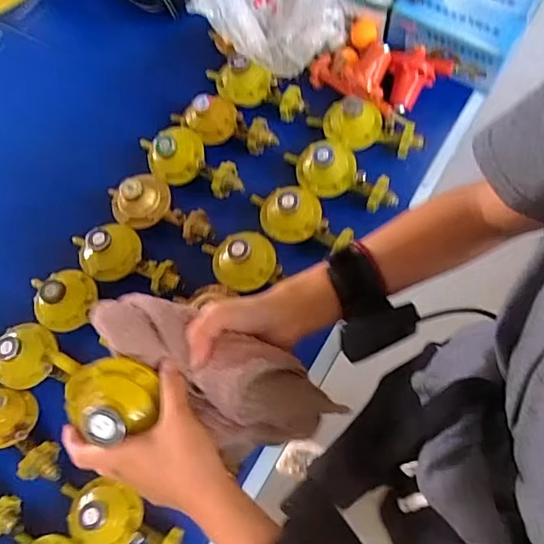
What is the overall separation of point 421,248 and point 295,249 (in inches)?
11.00

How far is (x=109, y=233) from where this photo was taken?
664 millimetres

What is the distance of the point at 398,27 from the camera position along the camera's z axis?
773 millimetres

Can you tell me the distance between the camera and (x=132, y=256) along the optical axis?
672 millimetres

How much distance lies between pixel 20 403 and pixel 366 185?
1.749 ft

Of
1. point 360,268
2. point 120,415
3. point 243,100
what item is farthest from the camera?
point 243,100

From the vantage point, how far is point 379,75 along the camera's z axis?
737 mm

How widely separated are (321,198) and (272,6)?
0.901ft

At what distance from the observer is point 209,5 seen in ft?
2.214

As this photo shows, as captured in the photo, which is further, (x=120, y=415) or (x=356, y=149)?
(x=356, y=149)

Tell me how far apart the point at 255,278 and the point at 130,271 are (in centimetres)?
16.9

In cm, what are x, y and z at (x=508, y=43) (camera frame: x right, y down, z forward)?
(33.5, -31.8, 71.0)

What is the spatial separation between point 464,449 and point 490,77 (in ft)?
1.849

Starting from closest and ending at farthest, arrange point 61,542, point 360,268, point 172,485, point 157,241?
point 172,485
point 360,268
point 61,542
point 157,241

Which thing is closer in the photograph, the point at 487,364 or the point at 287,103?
the point at 487,364

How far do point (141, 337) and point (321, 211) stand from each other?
37.3cm

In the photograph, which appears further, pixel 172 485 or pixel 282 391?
pixel 282 391

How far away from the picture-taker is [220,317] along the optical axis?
1.343 feet

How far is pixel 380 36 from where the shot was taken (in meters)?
0.800

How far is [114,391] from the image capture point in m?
0.381

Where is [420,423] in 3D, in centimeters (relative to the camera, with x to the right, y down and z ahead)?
(15.6, 16.0, 49.7)

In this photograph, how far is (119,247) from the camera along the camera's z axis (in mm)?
672

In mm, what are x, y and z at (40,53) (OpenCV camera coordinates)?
(-391, -365, 890)
